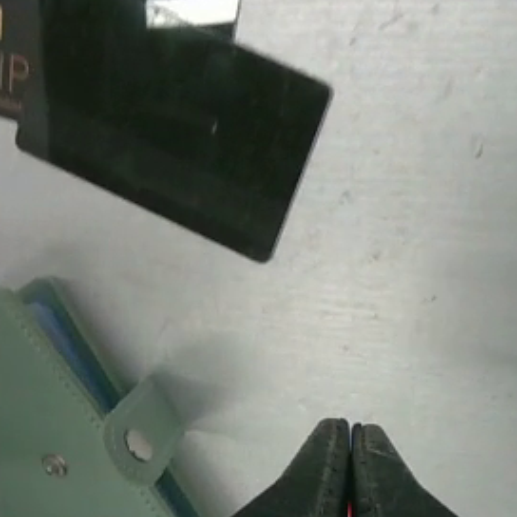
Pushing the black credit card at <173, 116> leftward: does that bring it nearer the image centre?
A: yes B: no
B: no
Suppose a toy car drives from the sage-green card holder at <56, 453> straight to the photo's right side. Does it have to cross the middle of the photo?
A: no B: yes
B: yes
